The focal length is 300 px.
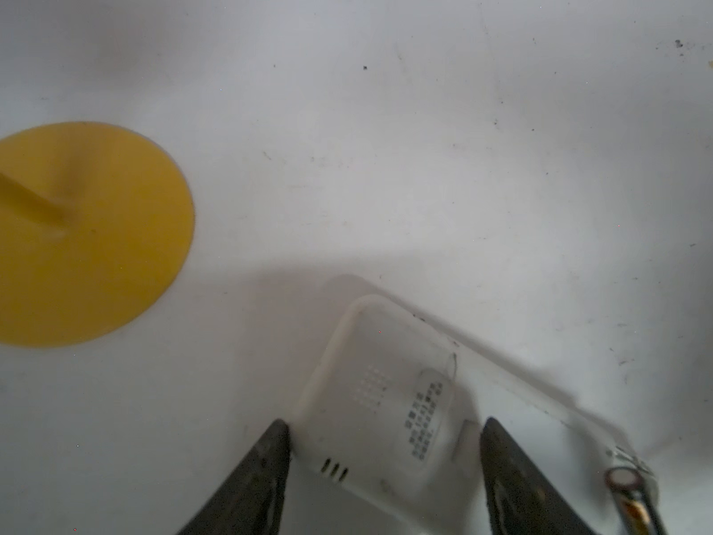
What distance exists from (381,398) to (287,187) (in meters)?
0.08

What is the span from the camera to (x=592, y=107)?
152 mm

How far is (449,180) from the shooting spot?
13.1cm

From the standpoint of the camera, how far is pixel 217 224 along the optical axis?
0.12 m

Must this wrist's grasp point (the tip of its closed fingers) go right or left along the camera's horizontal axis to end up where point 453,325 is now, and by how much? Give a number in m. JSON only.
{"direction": "right", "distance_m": 0.031}

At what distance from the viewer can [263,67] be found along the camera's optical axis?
133mm

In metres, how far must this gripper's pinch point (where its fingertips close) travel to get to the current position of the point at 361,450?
0.007

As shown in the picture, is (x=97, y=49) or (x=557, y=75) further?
(x=557, y=75)

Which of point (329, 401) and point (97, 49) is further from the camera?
point (97, 49)

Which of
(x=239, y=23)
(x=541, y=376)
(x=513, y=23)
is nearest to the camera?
(x=541, y=376)

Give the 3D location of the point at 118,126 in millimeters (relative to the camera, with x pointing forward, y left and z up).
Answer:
(120, 89, 50)

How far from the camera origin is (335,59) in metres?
0.14

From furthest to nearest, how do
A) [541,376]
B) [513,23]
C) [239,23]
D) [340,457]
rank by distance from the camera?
[513,23] → [239,23] → [541,376] → [340,457]

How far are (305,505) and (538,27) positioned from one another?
243 mm

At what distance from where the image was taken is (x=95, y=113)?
0.394 feet

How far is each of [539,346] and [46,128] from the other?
199 mm

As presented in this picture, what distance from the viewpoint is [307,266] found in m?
0.12

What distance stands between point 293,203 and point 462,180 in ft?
0.24

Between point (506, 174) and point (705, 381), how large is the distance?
12.6 cm

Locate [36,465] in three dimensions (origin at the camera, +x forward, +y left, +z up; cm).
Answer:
(9.7, 9.2, -5.3)

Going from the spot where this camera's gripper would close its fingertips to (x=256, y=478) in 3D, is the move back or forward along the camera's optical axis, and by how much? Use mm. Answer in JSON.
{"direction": "back", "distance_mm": 19}

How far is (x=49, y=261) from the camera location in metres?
0.10

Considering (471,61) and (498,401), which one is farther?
(471,61)

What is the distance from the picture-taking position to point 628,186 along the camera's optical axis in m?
0.14

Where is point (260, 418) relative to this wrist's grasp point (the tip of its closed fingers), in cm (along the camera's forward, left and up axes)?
(1.0, 4.0, 0.1)

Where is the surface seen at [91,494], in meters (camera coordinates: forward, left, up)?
(0.097, 0.077, -0.062)

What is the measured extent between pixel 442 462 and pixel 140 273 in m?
0.12
